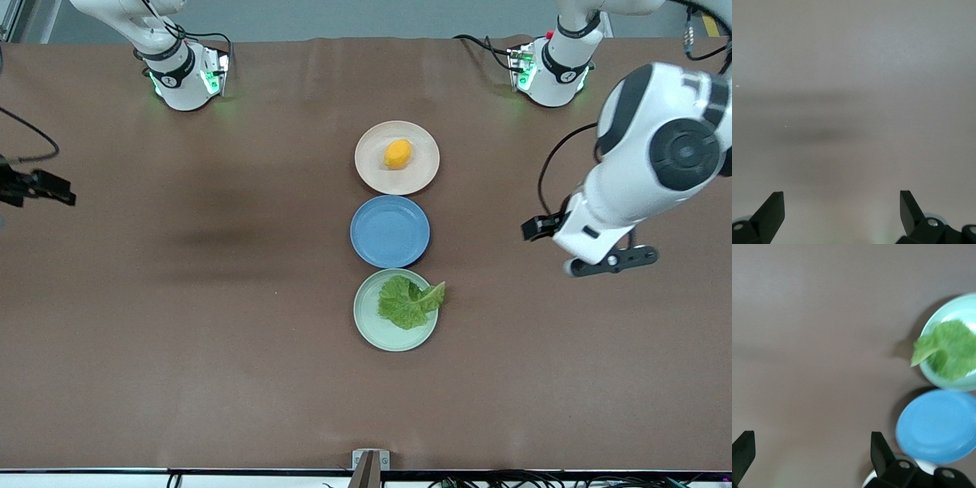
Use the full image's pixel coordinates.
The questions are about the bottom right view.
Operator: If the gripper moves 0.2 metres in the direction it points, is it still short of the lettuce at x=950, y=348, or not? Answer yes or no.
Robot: Yes
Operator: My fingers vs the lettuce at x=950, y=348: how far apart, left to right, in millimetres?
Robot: Right 266 millimetres
